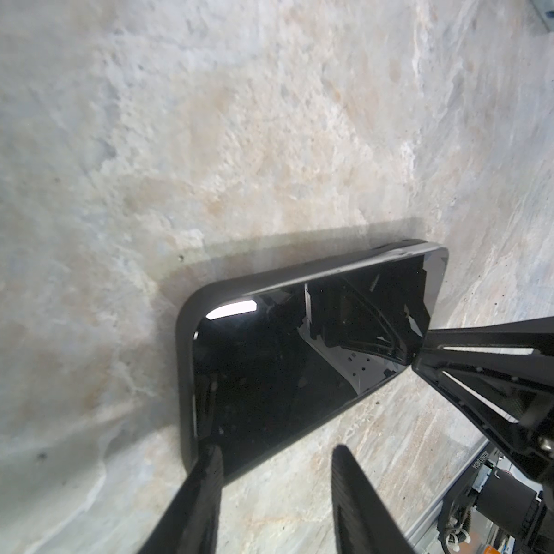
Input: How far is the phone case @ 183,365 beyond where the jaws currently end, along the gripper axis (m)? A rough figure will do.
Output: approximately 0.01m
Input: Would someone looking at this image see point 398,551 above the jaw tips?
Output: no
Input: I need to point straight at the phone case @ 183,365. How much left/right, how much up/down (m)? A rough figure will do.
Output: 0.03m left / 0.03m up
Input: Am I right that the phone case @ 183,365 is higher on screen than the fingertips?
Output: yes
